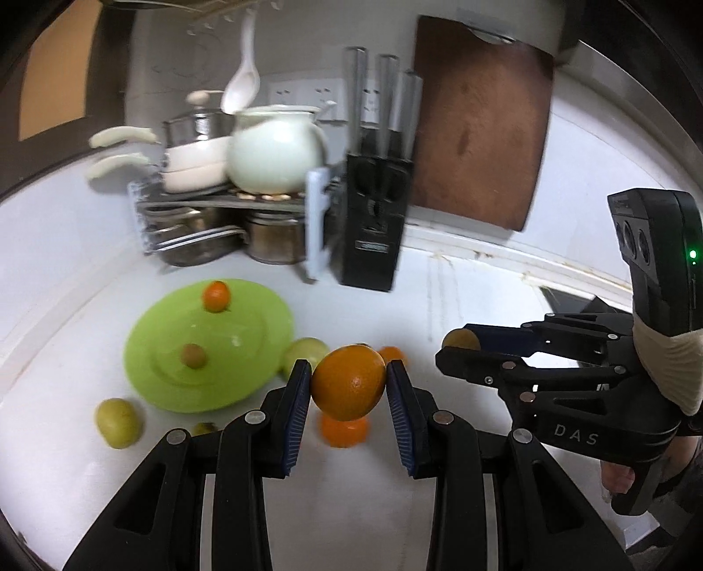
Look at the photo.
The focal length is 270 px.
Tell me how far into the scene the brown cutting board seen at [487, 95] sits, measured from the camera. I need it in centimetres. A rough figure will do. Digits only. 32
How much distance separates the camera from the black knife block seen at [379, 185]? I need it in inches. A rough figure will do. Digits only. 12
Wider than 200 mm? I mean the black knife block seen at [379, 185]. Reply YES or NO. NO
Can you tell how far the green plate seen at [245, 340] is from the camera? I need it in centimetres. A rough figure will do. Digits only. 30
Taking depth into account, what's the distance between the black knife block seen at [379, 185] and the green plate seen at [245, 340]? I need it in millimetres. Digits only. 242
